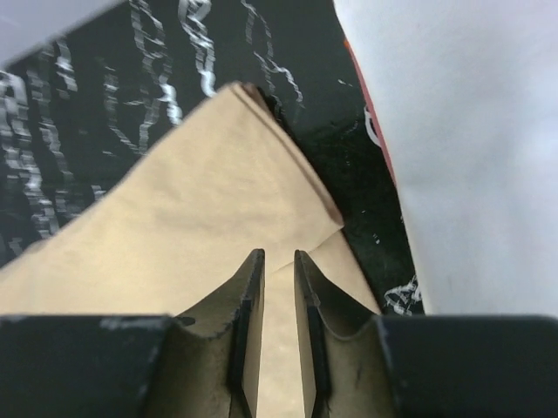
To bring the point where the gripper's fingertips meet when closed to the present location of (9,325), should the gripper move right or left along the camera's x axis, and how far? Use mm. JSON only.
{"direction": "left", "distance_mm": 26}

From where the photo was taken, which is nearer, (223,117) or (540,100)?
(540,100)

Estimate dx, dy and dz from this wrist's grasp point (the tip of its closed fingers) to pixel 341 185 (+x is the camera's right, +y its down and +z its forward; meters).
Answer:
(0.036, -0.036, 0.052)

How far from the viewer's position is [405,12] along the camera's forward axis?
122 millimetres

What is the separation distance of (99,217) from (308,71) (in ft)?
0.648

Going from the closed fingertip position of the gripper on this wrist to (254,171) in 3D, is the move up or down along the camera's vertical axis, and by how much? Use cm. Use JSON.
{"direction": "up", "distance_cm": 4.6}

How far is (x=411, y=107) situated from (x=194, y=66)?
15.7cm

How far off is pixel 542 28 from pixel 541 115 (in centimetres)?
2.7

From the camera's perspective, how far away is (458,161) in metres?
0.124

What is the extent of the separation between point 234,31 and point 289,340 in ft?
0.665

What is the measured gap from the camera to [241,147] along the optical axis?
0.218 metres

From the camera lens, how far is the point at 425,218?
133 mm

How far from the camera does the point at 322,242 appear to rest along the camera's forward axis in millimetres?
205

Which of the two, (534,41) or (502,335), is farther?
(534,41)

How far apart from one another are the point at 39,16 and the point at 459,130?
0.294 m

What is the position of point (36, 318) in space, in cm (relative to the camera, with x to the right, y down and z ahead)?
(-2.5, 1.1, 3.5)

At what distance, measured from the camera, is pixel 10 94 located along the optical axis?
30.3cm

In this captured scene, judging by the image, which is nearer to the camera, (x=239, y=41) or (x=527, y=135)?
(x=527, y=135)

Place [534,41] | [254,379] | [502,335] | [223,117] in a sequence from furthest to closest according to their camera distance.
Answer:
[223,117], [534,41], [254,379], [502,335]

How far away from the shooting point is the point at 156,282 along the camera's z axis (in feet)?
0.864

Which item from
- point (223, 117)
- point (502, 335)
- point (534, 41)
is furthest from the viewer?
point (223, 117)

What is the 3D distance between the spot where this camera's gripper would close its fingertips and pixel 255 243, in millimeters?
77

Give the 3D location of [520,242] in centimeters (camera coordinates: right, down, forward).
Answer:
(8.4, 1.1, 11.9)

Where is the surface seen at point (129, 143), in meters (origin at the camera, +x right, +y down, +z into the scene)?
(-0.116, -0.053, 0.258)

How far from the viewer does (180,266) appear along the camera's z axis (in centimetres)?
25.2

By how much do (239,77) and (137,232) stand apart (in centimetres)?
13.9

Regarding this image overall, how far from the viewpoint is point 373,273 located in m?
0.201
